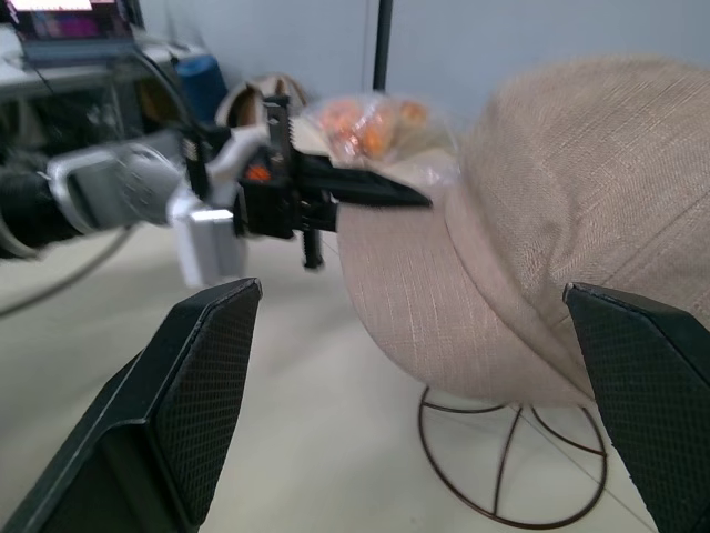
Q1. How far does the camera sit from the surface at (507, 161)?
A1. The surface at (507, 161) is at a depth of 19.2 cm.

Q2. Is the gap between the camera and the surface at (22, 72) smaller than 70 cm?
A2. no

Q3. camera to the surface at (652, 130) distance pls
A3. Seen from the camera, the surface at (652, 130) lies at a depth of 15.7 cm.

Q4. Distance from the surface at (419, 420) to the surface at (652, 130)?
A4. The surface at (652, 130) and the surface at (419, 420) sit about 29.0 cm from each other.

